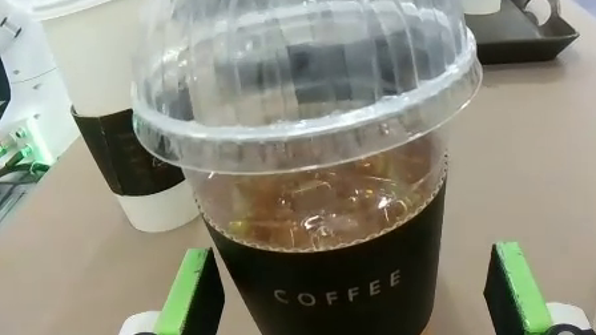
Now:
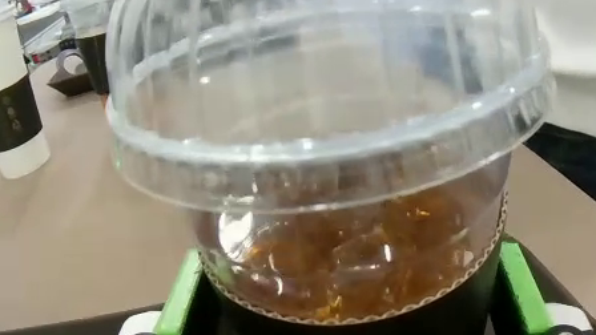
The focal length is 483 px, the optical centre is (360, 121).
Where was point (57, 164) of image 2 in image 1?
hidden
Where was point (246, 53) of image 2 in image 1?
moved
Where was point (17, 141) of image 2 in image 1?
[159, 186]
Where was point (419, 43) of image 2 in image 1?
moved
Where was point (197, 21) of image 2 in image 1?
moved
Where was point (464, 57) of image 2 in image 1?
moved
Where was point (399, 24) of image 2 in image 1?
moved
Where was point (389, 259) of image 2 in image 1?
moved
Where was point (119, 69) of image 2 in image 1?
moved
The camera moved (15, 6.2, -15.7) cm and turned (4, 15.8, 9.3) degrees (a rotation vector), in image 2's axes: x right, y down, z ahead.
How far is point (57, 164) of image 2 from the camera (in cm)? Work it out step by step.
Same point in image 1: hidden, so can't triangulate
Depth ≈ 41.0 cm
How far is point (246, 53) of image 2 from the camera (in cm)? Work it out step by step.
Same point in image 1: it moved, so can't triangulate
Depth ≈ 8.0 cm
